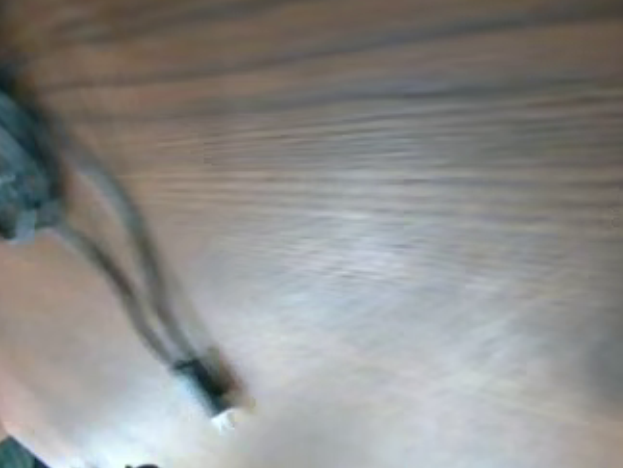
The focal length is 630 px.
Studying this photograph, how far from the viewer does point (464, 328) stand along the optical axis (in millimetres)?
122

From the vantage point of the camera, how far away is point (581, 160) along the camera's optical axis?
8.6 centimetres

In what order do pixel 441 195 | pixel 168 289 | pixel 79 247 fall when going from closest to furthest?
pixel 441 195
pixel 168 289
pixel 79 247

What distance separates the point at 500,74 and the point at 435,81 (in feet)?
0.041

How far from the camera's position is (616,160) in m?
0.082

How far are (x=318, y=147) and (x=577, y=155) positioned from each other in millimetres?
56

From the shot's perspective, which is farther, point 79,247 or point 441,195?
point 79,247

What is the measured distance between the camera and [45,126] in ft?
0.765

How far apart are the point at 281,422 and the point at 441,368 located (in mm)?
95

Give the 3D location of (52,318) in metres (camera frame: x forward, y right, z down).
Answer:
(0.374, -0.145, 0.049)

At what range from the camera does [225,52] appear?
0.449 feet

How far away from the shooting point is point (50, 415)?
56.8 centimetres

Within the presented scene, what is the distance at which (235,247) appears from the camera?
0.574 ft

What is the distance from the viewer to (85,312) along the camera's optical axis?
1.042 ft

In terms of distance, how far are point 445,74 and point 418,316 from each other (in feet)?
0.179

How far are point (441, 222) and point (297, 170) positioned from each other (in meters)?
0.038

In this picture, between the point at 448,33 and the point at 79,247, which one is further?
the point at 79,247

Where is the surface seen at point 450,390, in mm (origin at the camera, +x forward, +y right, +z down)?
(135, 31, 35)

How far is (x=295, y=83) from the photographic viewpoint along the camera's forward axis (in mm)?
125

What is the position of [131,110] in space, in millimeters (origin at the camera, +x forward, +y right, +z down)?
(180, -48, -33)

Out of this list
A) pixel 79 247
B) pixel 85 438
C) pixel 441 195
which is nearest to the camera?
pixel 441 195

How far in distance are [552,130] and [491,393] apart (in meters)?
0.061

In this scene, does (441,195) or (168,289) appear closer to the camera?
(441,195)
